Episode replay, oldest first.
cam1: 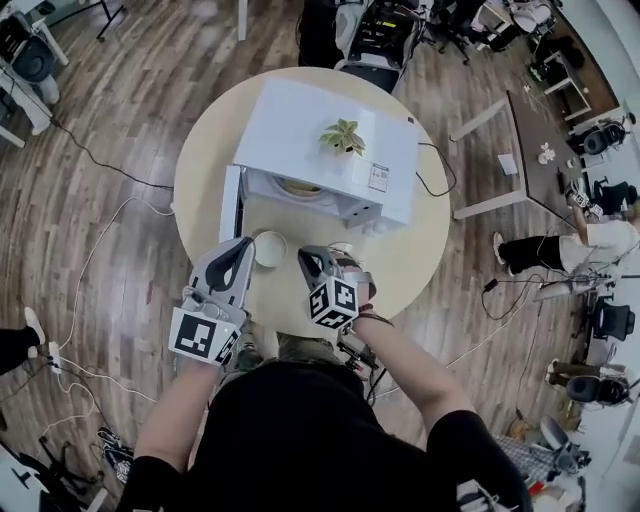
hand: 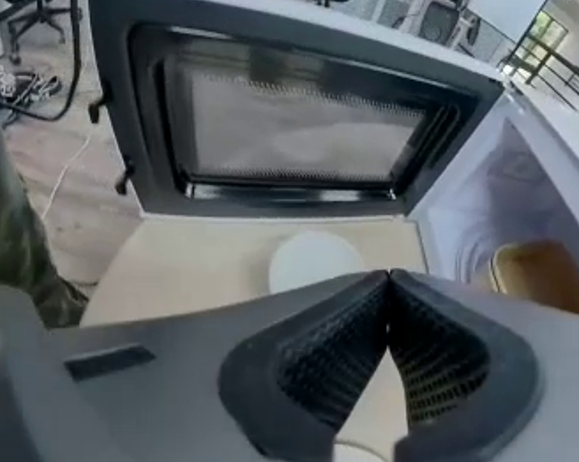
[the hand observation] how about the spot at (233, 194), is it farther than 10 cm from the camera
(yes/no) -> yes
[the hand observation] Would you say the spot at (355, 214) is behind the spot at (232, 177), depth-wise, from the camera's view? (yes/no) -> yes
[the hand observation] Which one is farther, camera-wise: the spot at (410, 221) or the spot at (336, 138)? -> the spot at (410, 221)
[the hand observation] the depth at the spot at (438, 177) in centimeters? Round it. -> around 33 cm
